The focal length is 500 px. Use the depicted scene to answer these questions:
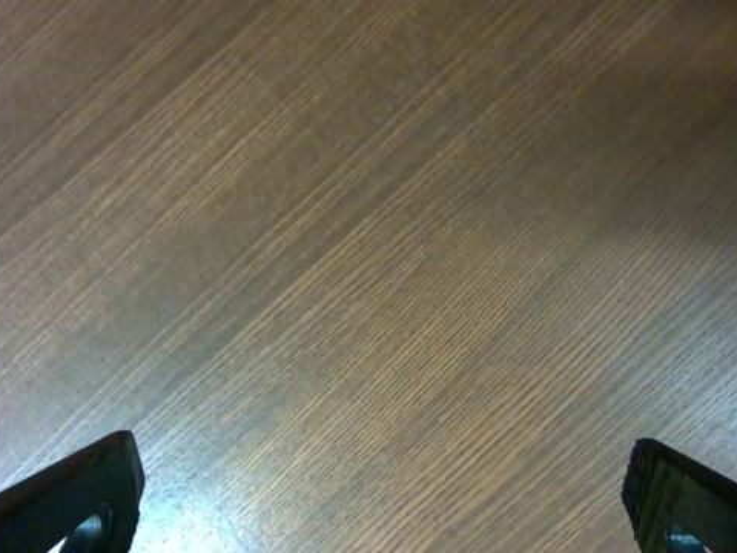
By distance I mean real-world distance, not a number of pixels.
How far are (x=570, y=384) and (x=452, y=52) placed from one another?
0.177m

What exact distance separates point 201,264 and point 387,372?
0.110 m

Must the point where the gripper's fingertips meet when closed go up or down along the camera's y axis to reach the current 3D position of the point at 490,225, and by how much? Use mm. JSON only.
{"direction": "up", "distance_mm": 60}

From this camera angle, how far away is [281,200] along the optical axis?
10.12 inches

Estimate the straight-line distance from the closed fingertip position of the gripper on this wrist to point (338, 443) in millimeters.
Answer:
161

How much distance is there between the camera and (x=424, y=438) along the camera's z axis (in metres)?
0.243

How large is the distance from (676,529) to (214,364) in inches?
8.63

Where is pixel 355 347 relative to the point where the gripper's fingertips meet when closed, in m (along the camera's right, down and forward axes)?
(-0.010, 0.001, 0.154)

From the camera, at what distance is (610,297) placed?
237 mm

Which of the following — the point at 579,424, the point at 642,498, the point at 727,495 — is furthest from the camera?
the point at 579,424

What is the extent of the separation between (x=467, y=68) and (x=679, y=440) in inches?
8.27

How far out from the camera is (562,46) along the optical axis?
247 millimetres

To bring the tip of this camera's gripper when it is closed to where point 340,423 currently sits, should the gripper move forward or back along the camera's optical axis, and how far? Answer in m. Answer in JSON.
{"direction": "forward", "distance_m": 0.153}

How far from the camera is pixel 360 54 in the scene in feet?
0.844

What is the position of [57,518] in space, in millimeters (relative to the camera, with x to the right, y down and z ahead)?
(-45, 35, 73)

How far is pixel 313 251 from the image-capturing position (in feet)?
0.832

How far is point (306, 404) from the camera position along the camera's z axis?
25.0 centimetres

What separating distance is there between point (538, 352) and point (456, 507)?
0.279ft

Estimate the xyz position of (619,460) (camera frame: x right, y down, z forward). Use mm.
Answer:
(121, 88, 232)

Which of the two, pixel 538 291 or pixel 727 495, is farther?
pixel 538 291

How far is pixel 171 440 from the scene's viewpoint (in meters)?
0.256

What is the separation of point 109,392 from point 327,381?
0.113 m

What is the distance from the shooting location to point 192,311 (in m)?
0.258

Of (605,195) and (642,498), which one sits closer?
(642,498)

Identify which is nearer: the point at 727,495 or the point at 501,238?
the point at 727,495

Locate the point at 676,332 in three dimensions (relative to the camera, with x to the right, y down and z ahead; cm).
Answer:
(14.9, 2.7, 23.3)

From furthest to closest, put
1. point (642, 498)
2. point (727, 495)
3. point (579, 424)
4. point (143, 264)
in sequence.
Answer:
1. point (143, 264)
2. point (579, 424)
3. point (642, 498)
4. point (727, 495)
